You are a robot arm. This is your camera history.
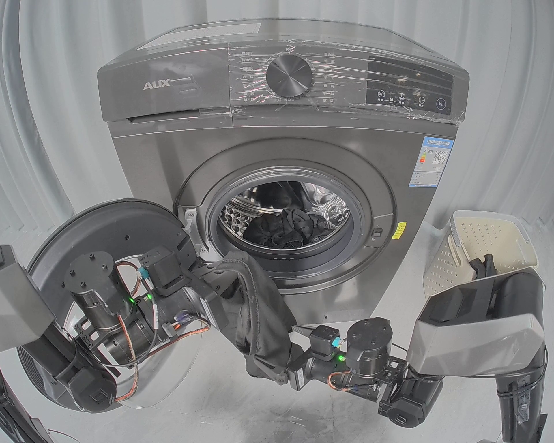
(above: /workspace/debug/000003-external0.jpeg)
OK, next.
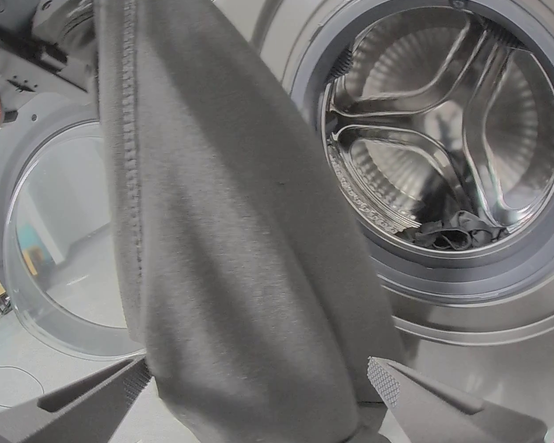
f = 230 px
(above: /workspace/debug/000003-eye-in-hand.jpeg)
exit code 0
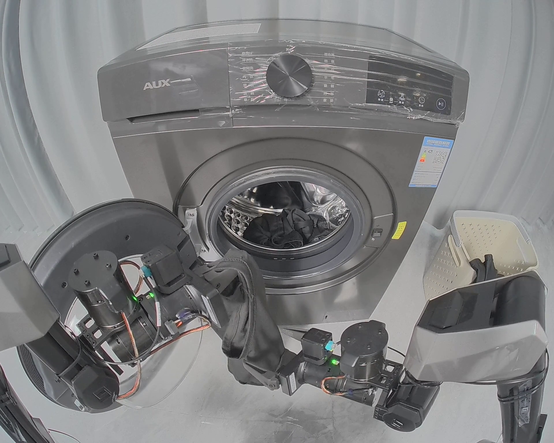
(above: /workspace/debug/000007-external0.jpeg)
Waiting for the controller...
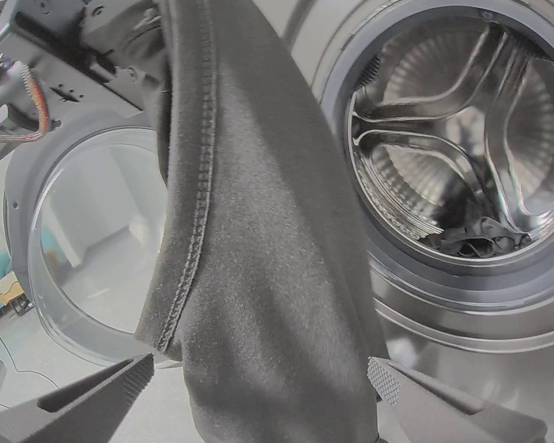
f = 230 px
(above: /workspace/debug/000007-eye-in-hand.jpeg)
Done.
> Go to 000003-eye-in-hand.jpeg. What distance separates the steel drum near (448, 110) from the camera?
35.6 cm
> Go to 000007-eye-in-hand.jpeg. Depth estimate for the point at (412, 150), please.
46.4 cm
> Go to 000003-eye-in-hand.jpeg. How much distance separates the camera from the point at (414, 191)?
51.0 cm
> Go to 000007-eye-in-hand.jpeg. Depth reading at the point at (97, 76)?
9.3 cm
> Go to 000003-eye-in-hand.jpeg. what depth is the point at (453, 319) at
23.0 cm
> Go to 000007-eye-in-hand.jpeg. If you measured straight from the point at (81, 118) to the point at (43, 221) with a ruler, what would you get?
14.4 cm
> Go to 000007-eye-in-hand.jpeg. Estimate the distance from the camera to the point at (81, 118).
20.5 cm
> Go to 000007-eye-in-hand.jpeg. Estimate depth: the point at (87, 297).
25.8 cm
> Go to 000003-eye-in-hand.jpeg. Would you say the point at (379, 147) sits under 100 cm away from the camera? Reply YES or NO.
YES
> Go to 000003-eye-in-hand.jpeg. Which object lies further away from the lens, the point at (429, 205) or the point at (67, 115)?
the point at (429, 205)
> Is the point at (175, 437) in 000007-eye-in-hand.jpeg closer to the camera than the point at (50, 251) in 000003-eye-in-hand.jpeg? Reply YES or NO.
NO
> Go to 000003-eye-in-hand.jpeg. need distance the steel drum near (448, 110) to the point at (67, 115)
59.0 cm
